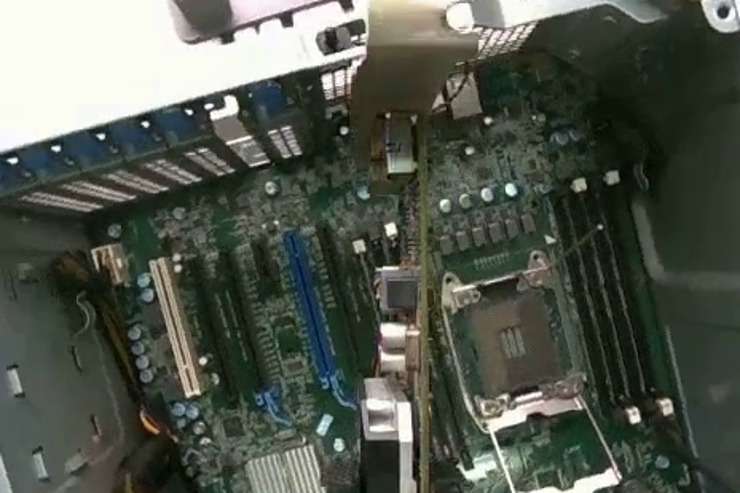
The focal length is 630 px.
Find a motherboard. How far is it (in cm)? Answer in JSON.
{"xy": [249, 291], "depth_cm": 38.8}
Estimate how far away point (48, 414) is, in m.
0.292
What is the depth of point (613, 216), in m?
0.384
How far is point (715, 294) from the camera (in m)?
0.318
